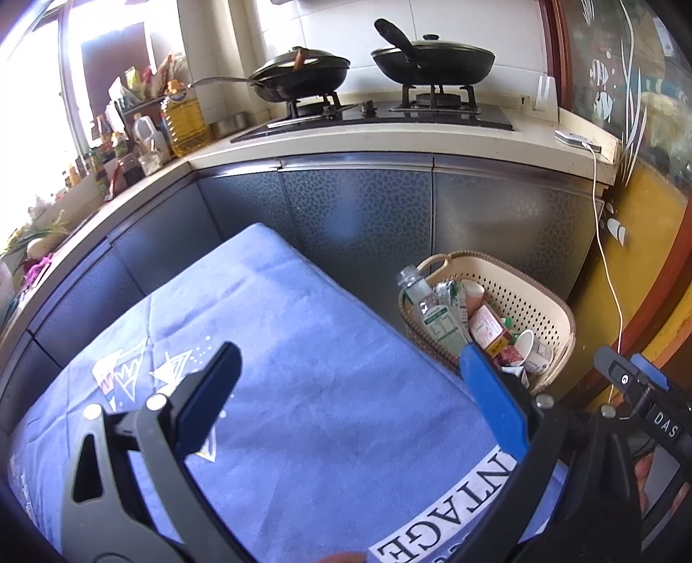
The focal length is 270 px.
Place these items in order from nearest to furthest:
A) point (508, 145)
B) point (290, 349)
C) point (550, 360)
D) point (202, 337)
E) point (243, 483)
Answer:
point (243, 483) → point (290, 349) → point (202, 337) → point (550, 360) → point (508, 145)

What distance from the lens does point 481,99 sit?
688 millimetres

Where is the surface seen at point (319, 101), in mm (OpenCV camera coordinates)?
(-107, -590, 773)

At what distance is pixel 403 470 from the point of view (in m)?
0.164

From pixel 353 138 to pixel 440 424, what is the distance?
48.7 cm

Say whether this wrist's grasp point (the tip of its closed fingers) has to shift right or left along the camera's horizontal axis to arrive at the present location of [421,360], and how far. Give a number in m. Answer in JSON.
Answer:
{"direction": "right", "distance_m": 0.063}

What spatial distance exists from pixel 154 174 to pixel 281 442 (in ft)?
3.347

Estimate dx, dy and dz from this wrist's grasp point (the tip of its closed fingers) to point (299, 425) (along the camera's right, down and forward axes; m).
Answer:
(-0.043, 0.094, 0.067)

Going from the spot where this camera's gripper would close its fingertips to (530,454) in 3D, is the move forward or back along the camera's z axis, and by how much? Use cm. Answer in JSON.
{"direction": "back", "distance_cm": 8.6}

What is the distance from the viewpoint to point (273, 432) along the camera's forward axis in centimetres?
19.5

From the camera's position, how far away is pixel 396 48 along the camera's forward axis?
0.411 meters

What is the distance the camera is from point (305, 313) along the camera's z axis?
0.279 meters

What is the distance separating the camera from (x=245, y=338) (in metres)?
0.267

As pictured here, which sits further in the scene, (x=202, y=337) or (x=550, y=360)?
(x=550, y=360)

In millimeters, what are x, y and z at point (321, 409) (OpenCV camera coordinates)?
(-24, 116, 205)

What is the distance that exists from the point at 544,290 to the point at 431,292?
0.713 ft

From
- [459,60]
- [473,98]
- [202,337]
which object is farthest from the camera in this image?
[473,98]

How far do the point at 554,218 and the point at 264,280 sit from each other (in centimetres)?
52.7

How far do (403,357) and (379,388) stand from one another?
1.44 inches

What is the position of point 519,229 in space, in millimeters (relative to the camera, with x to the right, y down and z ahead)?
(342, -90, 457)

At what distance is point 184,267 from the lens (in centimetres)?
79.5

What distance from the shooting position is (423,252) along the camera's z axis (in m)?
0.606

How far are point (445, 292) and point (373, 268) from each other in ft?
0.914

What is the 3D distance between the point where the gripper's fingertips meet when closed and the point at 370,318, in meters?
0.139

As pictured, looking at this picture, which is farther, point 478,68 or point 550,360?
point 478,68

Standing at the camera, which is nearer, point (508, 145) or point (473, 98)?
point (508, 145)

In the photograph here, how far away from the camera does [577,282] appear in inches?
18.97
